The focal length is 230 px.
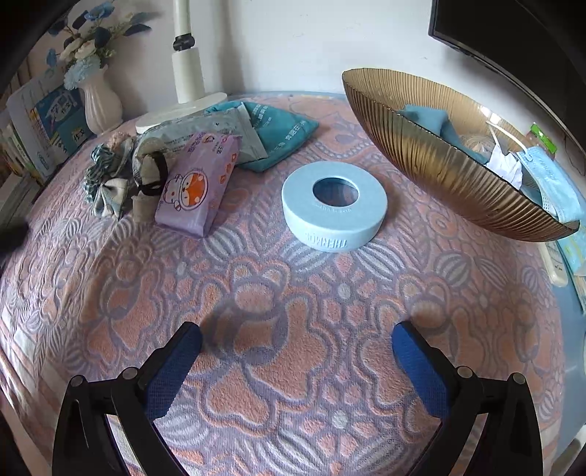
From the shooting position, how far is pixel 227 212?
0.504 ft

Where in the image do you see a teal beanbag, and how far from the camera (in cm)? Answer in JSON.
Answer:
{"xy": [282, 128], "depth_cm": 19.5}

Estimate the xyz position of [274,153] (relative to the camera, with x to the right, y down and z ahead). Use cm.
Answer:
(-1.9, -9.4, 18.6)

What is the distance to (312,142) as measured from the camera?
20.3 centimetres

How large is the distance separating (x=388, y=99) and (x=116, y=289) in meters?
0.335

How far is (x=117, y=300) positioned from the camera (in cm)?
11.7

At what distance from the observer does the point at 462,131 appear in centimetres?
20.8

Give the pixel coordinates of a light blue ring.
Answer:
(334, 205)

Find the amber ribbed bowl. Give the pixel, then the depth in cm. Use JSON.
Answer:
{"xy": [440, 165], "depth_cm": 9.6}

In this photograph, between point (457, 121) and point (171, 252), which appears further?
point (457, 121)

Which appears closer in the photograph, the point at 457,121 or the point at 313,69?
the point at 457,121

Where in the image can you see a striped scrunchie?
(104, 161)

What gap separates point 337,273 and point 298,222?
3.7 cm

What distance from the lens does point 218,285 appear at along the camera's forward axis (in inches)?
4.89

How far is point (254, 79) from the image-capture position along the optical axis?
12.66 inches

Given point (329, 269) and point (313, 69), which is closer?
point (329, 269)

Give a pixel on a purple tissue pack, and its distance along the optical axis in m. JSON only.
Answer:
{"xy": [200, 183], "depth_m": 0.134}

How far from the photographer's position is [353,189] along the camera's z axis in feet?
0.471

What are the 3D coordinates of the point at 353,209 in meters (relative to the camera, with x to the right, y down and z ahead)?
(0.034, -0.029, 0.129)

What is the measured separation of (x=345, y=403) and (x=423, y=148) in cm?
13.6

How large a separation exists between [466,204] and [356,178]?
0.076 m

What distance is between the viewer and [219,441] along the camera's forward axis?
79 millimetres

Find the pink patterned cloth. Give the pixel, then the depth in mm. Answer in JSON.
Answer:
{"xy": [293, 311], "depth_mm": 116}
